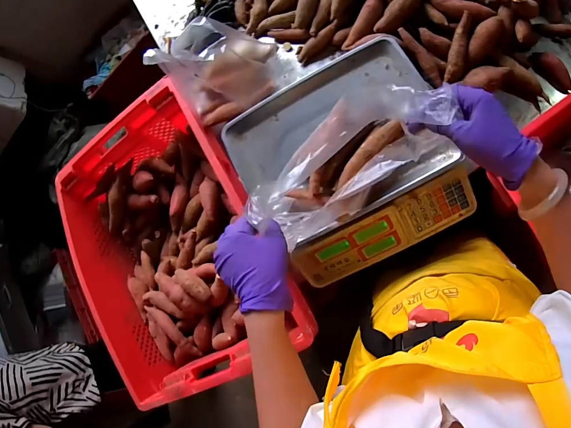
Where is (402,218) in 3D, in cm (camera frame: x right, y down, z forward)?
(19.1, 0.7, 54.7)

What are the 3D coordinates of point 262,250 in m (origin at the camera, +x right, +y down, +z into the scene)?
(-0.026, 0.041, 0.391)

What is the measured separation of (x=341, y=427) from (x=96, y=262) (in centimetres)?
76.1

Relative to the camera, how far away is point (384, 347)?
1.220 feet

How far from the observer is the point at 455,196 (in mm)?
530

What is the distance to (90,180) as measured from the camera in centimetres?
82.1

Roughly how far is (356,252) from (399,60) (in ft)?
1.09

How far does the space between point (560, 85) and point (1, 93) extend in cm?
213.5

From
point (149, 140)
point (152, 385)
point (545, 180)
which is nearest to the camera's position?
point (545, 180)

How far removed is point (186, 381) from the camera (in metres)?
0.60

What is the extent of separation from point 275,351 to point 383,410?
0.17m

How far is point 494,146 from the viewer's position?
273 millimetres

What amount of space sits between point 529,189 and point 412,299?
19.2 centimetres

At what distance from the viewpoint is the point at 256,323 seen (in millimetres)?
379

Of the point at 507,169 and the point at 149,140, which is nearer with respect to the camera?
the point at 507,169

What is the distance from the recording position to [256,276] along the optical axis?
38.3cm

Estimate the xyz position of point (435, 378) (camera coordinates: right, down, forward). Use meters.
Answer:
(0.117, 0.126, 0.230)

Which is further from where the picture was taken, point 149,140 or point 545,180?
point 149,140

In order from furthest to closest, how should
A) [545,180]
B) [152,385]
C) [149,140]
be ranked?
[149,140] > [152,385] > [545,180]

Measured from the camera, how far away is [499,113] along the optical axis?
0.912 feet

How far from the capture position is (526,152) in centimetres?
26.4

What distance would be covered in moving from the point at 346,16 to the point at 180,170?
54.2 centimetres
